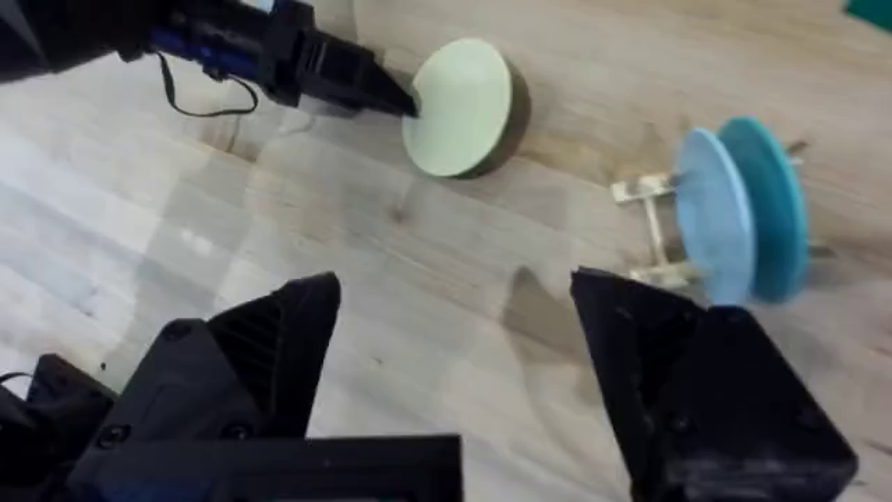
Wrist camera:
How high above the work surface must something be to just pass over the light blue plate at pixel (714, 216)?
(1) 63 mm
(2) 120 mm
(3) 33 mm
(2)
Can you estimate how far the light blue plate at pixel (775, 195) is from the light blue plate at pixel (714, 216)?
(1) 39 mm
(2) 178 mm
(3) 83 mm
(1)
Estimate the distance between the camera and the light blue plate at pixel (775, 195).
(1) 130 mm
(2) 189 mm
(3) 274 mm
(3)
